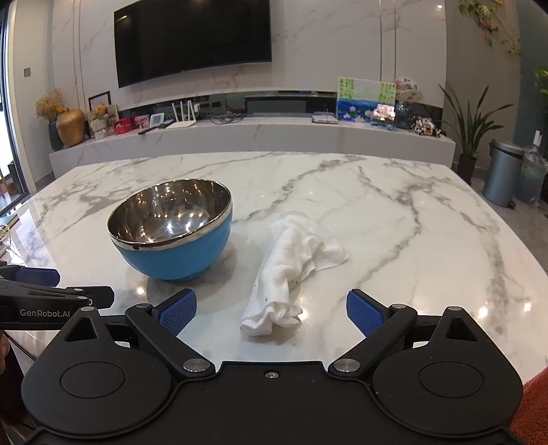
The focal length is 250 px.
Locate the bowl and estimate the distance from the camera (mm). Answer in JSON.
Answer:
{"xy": [171, 229], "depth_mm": 266}

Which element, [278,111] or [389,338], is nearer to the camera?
[389,338]

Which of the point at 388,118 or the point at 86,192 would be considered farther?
the point at 388,118

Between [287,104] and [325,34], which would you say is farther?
[287,104]

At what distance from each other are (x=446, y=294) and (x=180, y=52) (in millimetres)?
1853

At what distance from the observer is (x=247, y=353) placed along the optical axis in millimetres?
182

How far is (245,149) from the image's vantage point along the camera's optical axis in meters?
1.506

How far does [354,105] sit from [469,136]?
2.694 ft

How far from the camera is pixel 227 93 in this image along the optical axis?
1.569 meters

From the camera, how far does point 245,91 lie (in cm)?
155.4

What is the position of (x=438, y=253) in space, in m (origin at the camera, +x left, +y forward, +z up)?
(-0.204, 0.267, -0.029)

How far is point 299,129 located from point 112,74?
1.624 m

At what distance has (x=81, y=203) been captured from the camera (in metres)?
0.424

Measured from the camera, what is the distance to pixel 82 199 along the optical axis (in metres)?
0.442

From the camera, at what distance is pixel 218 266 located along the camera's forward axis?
268 millimetres

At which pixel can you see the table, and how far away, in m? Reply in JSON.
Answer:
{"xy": [394, 212], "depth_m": 0.350}

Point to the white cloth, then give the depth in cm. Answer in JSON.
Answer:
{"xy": [291, 267], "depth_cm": 22.5}

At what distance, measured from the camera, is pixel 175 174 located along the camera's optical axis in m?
0.510

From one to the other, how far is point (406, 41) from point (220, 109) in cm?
137.4

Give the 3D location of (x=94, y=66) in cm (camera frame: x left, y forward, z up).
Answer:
(152.7, 145.2, 140.6)
